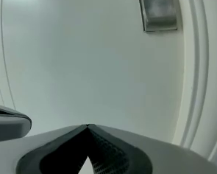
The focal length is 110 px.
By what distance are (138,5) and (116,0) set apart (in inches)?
1.93

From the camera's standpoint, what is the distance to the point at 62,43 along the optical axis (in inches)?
9.41

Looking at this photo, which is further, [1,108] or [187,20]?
[187,20]

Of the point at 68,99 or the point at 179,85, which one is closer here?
the point at 179,85

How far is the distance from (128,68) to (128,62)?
0.014 metres

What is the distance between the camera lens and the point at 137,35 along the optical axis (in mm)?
217

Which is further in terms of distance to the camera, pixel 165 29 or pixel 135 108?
pixel 135 108

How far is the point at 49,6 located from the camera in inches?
8.40

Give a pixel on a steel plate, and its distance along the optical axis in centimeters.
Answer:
[160, 4], 18.4 centimeters

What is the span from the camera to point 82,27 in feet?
0.737

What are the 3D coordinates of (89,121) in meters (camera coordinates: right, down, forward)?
(-0.049, 0.091, 0.289)

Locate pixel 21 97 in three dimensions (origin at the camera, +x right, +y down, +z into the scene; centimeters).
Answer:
(-29.0, 4.3, 30.8)

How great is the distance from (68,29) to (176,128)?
0.356m

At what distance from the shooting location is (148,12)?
194 millimetres

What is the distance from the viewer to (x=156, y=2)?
0.184 metres

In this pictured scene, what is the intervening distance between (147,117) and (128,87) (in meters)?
0.087

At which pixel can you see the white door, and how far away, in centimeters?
(71, 29), 22.8 centimeters

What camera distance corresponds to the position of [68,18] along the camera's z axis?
0.221 metres

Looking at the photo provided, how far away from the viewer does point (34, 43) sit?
0.811ft
